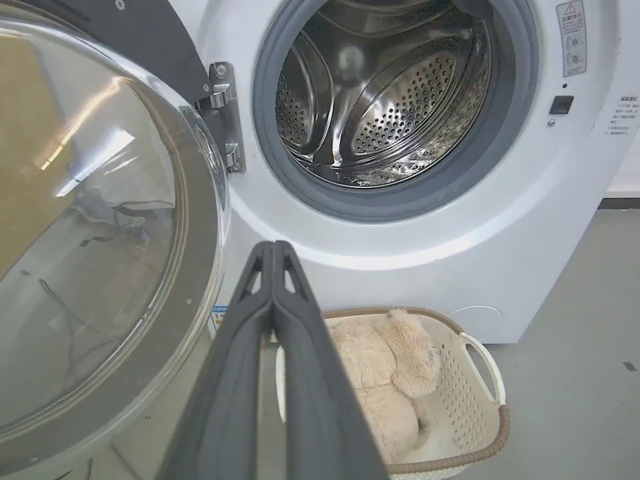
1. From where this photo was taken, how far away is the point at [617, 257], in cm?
I'd estimate 92.4cm.
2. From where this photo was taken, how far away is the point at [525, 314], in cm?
I'd estimate 62.4cm.
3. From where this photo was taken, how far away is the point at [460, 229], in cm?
I'd estimate 52.1cm.
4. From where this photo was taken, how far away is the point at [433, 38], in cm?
I'd estimate 64.1cm.
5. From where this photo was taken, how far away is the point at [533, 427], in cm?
I'd estimate 58.1cm.
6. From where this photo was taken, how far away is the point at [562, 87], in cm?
I'd estimate 40.3cm.
